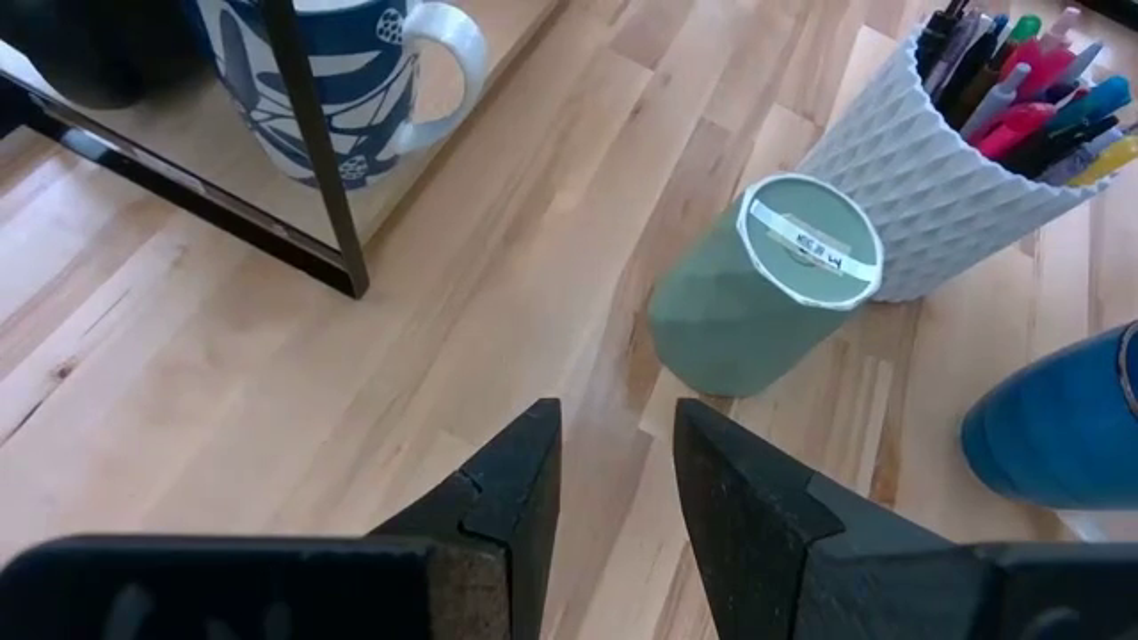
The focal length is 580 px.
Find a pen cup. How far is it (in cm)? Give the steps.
Pixel: (950, 207)
Opposite edges: (844, 113), (1002, 246)
Size in the image = sqrt((1002 - 844)^2 + (246 - 113)^2) = 207 px
Actual size: about 10.9 cm
Distance = focal length * actual size / size in the image = 580 * 10.9 / 207 = 30.5 cm
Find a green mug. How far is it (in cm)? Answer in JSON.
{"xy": [776, 276], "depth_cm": 24.7}
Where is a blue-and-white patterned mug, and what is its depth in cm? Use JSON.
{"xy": [361, 34], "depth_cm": 19.0}
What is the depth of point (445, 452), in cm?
27.9
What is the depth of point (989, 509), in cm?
32.7
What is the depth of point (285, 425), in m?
0.269
